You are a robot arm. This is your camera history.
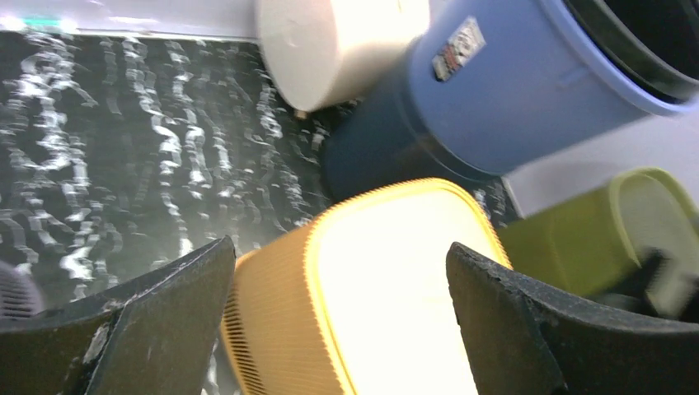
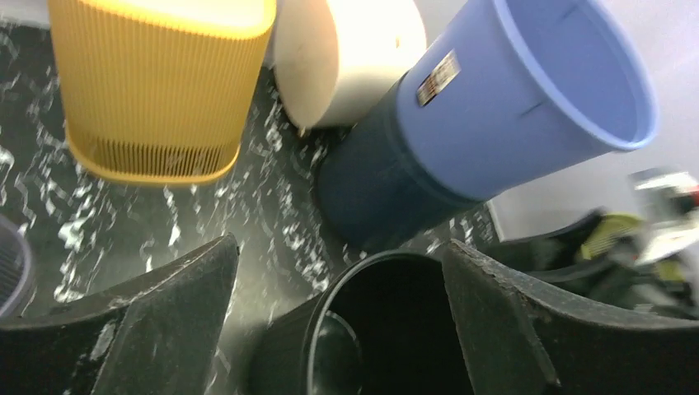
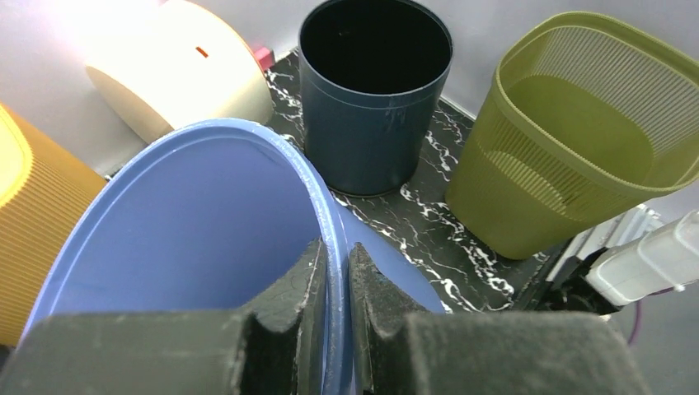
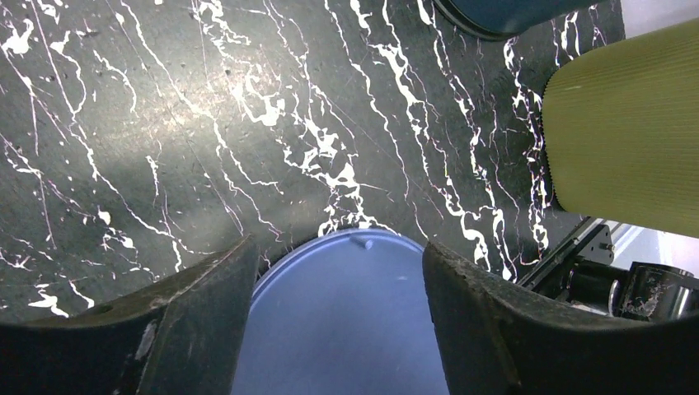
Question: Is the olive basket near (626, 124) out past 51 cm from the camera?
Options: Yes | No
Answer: No

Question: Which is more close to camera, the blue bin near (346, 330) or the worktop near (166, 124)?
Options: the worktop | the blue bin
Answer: the worktop

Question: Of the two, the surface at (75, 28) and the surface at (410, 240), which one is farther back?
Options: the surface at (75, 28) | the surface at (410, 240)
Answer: the surface at (410, 240)

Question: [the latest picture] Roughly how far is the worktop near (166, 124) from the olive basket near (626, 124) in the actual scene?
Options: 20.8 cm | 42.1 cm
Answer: 42.1 cm

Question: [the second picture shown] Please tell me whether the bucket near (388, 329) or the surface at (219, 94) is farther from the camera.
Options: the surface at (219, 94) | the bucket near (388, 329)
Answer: the bucket near (388, 329)

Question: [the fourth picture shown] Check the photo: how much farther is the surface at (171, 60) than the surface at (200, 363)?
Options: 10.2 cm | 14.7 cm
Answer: 14.7 cm

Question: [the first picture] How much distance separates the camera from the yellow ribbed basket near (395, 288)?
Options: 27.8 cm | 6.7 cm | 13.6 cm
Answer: 27.8 cm

